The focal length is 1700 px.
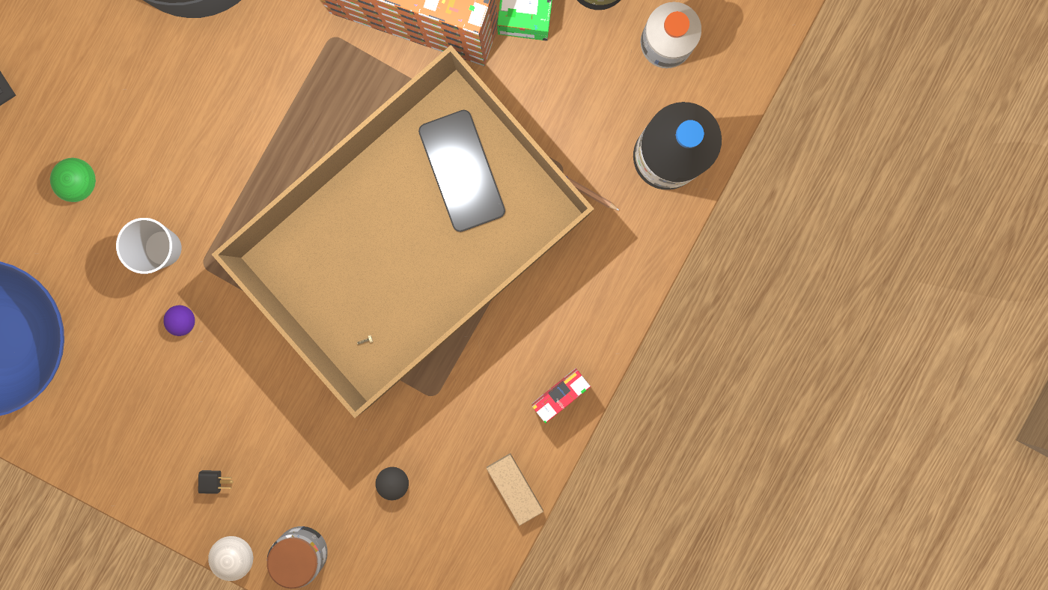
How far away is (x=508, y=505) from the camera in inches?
85.61

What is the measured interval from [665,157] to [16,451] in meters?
0.930

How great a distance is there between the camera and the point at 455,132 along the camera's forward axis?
2.187 metres

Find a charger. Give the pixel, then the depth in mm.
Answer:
[212, 481], 2172 mm

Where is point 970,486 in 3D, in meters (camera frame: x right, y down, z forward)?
(0.819, 0.351, 3.117)

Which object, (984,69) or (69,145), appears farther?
(984,69)

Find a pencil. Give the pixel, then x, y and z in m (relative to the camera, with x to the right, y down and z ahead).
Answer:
(593,195), at (0.089, -0.129, 2.191)

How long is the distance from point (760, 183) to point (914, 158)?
0.286m

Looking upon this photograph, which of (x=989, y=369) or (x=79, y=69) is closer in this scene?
(x=79, y=69)

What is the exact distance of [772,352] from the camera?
311.7cm

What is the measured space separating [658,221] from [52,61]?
81.1 cm

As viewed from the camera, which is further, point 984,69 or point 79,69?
point 984,69

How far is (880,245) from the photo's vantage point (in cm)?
311.6

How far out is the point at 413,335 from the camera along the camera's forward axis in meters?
2.196

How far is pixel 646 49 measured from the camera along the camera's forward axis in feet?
7.059

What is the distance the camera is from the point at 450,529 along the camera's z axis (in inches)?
86.61

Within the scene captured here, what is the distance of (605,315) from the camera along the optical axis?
7.216 feet

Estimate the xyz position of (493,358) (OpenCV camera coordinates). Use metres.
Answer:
(-0.039, 0.082, 2.200)

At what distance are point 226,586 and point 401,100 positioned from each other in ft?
4.457
